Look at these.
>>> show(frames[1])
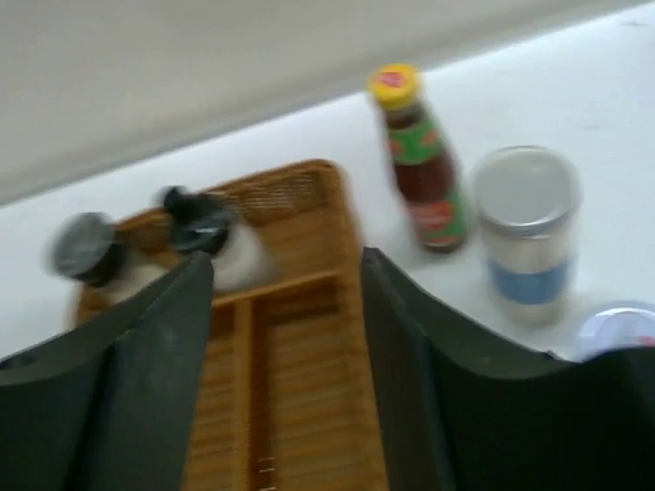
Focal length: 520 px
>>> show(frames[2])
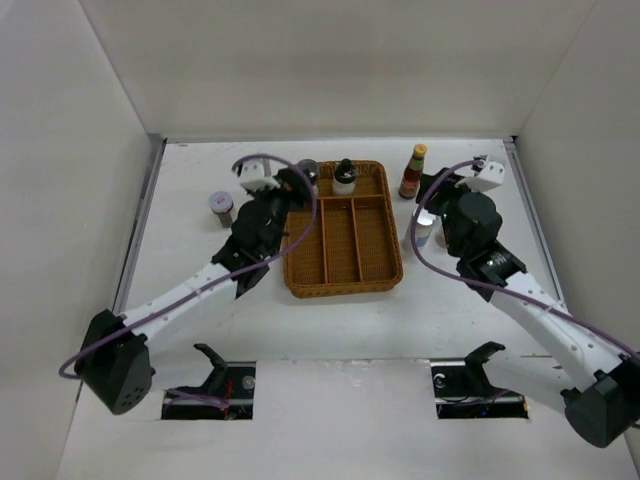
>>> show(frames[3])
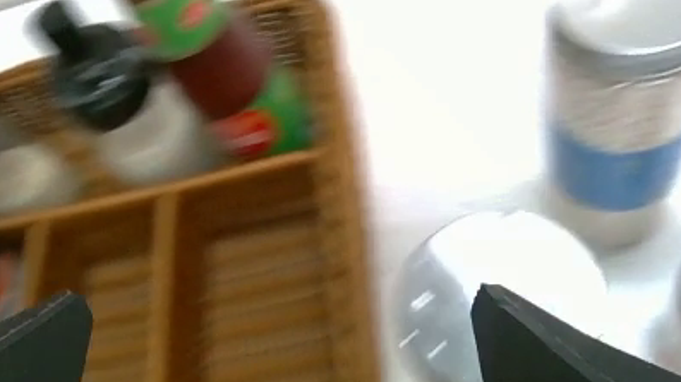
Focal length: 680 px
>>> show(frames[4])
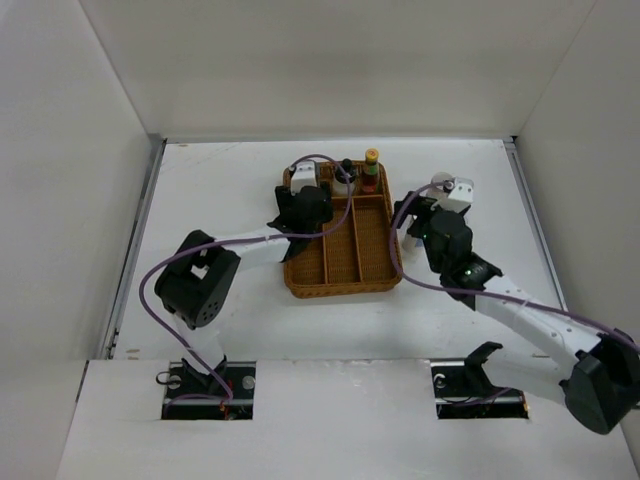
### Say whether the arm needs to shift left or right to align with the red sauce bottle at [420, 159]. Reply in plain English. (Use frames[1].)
Right for the red sauce bottle at [420, 159].

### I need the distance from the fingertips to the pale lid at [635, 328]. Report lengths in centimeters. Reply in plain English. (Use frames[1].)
Roughly 23.6 centimetres.

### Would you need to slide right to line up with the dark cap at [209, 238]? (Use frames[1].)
No

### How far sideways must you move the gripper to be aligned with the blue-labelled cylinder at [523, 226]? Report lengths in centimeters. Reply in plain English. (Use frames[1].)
My estimate is 12.8 centimetres right.

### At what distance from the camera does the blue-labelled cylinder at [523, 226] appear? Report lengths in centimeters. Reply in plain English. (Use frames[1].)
That's 28.5 centimetres.

